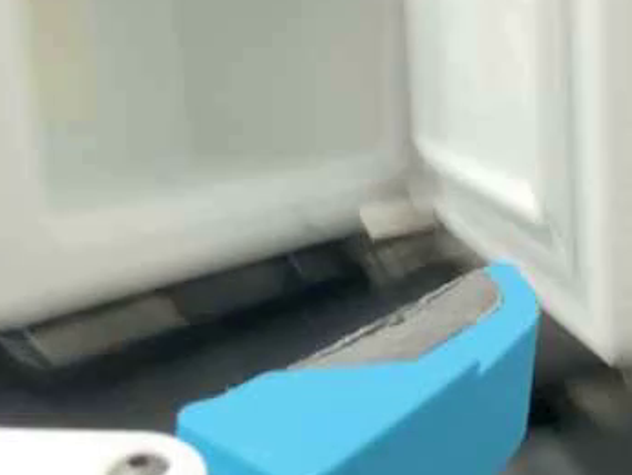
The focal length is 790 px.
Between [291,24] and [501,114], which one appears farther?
[291,24]

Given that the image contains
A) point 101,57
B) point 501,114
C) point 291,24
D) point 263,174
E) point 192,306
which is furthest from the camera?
point 101,57

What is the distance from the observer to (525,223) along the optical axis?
1.131ft

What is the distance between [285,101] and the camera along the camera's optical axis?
2.162ft

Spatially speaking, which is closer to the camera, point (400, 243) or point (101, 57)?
point (400, 243)

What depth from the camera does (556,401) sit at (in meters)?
0.367

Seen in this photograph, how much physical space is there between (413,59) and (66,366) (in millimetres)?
302

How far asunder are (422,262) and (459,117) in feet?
0.441

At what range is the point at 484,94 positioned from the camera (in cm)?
40.6

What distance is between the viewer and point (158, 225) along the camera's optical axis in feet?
1.476

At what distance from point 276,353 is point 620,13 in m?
0.245

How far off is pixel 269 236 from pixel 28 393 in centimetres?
16.5

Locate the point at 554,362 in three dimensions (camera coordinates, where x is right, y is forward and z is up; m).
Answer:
(0.111, 0.367, -0.058)

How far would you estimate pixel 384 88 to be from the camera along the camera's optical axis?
1.892 ft

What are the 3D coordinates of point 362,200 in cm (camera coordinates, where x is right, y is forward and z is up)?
(3.3, 56.4, 2.7)

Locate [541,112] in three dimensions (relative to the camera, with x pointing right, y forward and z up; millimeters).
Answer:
(86, 296, 48)

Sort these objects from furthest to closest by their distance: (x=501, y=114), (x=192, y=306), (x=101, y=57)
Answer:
1. (x=101, y=57)
2. (x=192, y=306)
3. (x=501, y=114)

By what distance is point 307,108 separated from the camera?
2.099 ft

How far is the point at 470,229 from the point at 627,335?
18.7 centimetres

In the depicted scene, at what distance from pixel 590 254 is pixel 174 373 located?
21.9 cm

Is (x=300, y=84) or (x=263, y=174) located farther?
(x=300, y=84)

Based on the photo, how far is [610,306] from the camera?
27.4 centimetres

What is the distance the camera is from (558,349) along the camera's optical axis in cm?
37.9
